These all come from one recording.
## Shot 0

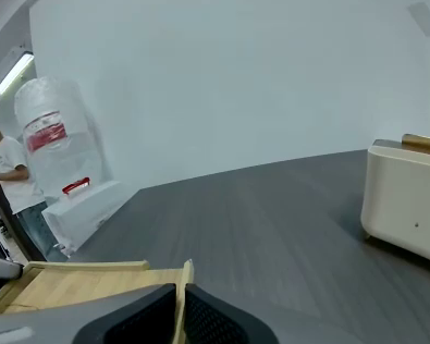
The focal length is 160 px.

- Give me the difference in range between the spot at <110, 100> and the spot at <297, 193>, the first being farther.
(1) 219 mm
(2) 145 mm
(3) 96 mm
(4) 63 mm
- 1
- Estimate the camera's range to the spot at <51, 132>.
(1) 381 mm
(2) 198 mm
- 1
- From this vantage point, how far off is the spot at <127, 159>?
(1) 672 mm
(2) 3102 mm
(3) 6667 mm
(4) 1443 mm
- 1
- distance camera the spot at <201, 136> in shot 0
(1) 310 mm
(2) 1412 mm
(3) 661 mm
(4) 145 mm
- 3
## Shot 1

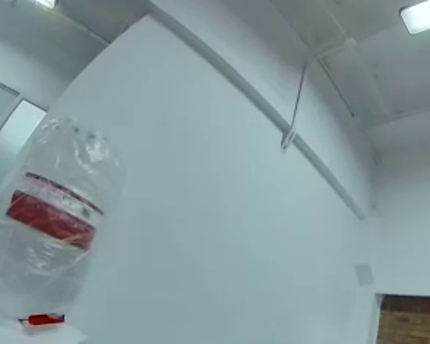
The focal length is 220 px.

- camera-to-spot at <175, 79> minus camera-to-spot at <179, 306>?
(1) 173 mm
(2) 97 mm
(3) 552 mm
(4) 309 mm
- 4
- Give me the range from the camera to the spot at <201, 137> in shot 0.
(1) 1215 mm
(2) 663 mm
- 2
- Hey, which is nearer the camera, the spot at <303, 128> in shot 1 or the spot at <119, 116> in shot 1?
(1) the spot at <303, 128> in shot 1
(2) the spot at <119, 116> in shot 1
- 2
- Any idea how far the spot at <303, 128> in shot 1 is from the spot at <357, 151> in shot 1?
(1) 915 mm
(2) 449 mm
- 1
